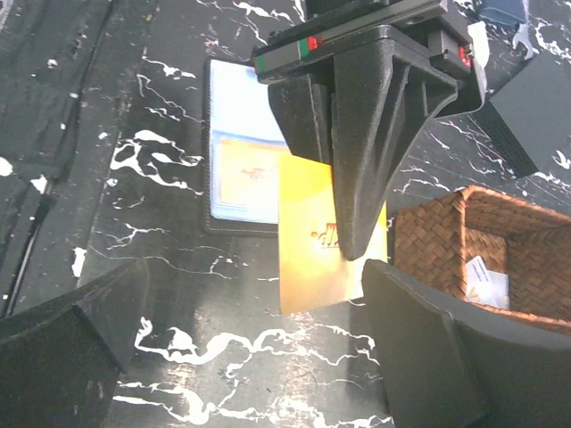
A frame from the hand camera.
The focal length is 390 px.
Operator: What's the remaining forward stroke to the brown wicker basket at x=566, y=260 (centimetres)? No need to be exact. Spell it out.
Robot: Eleven centimetres.
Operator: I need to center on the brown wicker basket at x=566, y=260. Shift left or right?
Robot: Right.
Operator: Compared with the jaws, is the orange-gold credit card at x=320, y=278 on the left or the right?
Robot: Right.
